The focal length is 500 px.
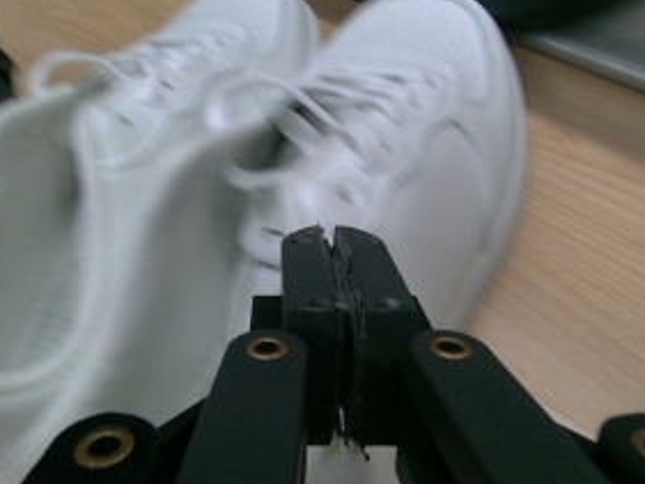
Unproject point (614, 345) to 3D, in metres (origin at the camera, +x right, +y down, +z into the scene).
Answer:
(0.105, 0.037, 0.187)

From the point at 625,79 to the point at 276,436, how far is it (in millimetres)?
262

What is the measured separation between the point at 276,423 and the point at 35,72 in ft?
1.323

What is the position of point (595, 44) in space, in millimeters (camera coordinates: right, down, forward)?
(137, -99, 259)

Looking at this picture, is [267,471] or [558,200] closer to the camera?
[267,471]

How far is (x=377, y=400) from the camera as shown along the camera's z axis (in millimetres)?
79

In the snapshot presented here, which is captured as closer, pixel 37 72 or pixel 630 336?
pixel 630 336

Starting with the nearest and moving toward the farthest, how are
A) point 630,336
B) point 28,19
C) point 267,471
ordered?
point 267,471
point 630,336
point 28,19

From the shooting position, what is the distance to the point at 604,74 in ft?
0.828

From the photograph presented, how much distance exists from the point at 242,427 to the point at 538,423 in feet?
0.111

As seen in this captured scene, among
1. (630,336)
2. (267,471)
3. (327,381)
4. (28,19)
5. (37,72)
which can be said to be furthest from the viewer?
(28,19)

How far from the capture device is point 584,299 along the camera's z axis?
198mm

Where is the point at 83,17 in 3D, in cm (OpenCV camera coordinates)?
(-19.6, -18.5, 39.5)

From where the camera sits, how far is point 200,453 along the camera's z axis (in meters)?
0.052

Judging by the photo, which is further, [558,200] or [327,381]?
[558,200]

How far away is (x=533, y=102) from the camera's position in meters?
0.256

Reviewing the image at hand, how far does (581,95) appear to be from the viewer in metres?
0.253

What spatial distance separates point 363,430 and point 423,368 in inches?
0.70

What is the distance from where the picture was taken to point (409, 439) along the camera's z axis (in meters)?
0.076

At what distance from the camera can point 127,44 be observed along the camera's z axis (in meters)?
0.359

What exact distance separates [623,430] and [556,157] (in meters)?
0.200

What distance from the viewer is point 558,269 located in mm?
207

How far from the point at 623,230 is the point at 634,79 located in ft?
0.272
